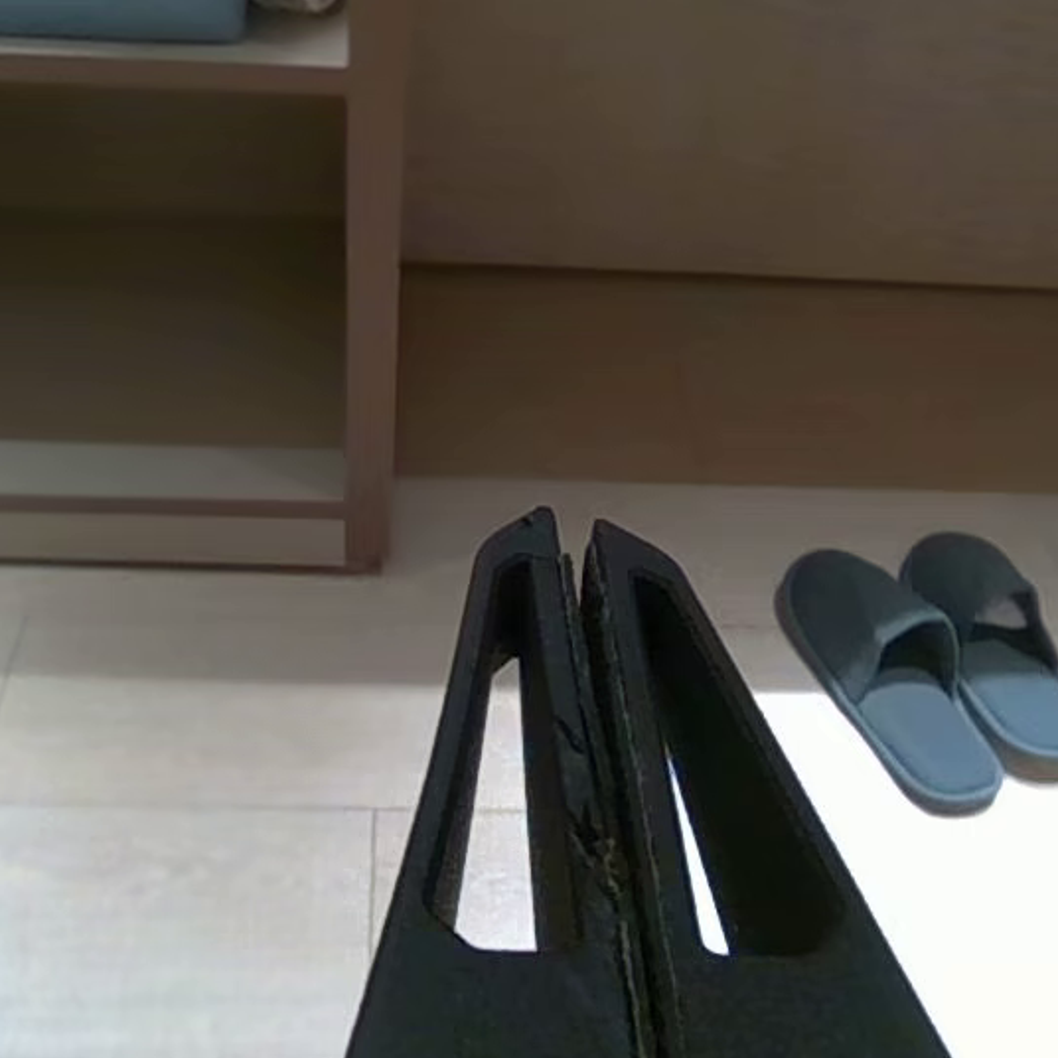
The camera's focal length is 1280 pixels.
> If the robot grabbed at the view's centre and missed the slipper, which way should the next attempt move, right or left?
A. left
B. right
B. right
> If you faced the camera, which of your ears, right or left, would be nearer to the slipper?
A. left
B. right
A. left
